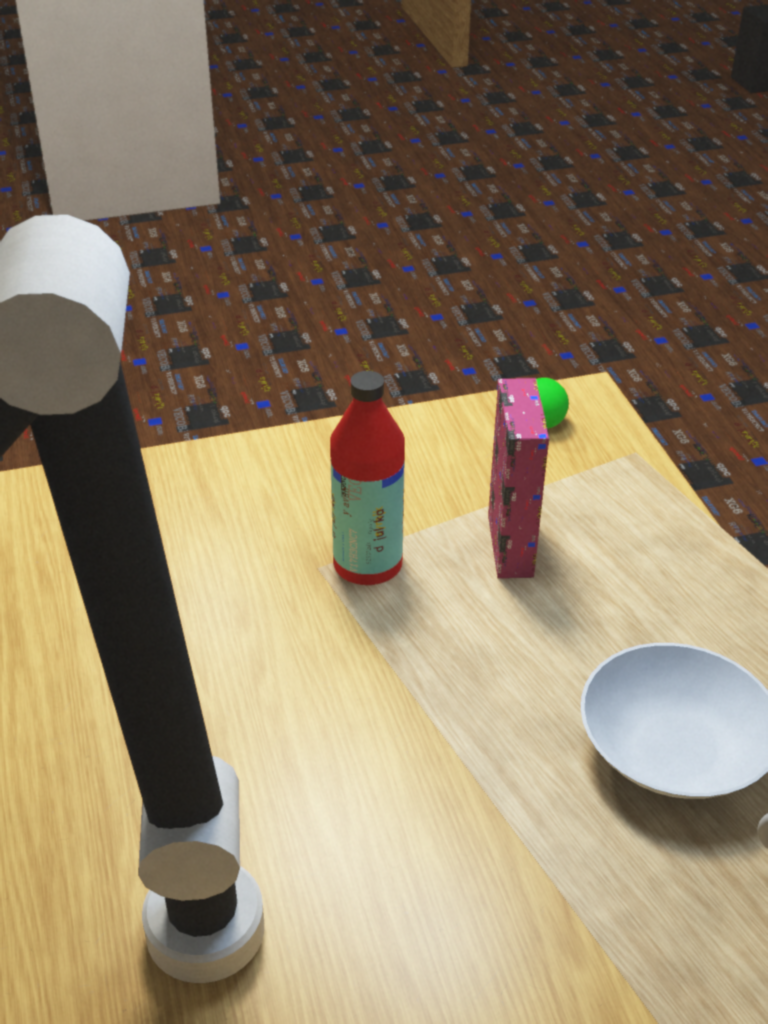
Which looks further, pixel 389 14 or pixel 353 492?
pixel 389 14

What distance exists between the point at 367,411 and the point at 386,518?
0.115 metres

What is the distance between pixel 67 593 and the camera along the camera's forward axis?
4.173 ft

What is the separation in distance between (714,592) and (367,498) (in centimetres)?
35.7

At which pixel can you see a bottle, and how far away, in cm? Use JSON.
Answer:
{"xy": [367, 486], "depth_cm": 120.1}

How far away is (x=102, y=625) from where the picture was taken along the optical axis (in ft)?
2.442

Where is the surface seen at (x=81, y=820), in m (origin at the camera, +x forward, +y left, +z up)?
(1.070, 0.248, -0.252)

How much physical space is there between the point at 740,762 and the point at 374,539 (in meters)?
0.388

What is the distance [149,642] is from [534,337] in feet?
7.502

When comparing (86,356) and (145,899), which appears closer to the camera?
(86,356)

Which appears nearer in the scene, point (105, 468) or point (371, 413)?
point (105, 468)

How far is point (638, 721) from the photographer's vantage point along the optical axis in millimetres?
1147

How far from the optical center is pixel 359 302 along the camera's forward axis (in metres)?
3.051

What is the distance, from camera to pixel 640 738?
1.133 metres

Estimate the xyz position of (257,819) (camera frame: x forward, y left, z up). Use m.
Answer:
(1.071, 0.104, -0.252)

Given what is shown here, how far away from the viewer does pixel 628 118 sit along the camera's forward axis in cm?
384.0

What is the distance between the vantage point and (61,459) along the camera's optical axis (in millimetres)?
663

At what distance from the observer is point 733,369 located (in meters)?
2.849
